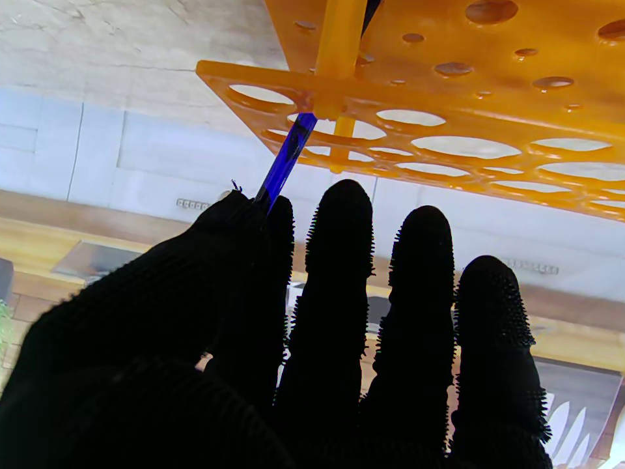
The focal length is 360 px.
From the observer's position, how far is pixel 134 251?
1.291 feet

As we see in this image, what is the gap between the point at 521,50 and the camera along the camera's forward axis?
4.83 inches

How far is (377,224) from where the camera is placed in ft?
1.318

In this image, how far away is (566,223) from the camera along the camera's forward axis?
0.400 meters

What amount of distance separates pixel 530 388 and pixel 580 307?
37.3 centimetres

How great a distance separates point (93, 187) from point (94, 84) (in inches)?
5.36

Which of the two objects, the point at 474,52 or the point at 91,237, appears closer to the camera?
the point at 474,52

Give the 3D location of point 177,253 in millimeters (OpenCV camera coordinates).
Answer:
(-26, 4, 69)

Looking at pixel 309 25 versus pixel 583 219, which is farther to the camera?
pixel 583 219

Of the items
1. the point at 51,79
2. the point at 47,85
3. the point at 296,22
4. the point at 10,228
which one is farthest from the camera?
the point at 10,228

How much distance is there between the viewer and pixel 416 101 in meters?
0.076

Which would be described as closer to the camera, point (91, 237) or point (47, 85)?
point (47, 85)

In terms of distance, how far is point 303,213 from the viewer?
399 mm

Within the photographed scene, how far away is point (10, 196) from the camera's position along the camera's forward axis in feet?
1.332

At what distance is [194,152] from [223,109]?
11.0 cm

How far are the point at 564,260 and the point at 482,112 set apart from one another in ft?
1.343

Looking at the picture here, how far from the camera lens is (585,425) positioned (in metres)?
0.369

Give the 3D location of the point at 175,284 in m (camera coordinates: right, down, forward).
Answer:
(-0.024, 0.009, 0.063)

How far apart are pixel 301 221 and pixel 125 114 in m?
0.233

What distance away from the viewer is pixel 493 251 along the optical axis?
401 mm

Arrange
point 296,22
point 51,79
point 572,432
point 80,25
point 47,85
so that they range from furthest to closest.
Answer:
1. point 572,432
2. point 47,85
3. point 51,79
4. point 80,25
5. point 296,22

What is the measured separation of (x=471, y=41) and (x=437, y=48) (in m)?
0.012

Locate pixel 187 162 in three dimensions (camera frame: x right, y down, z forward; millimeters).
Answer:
(-140, -80, 401)
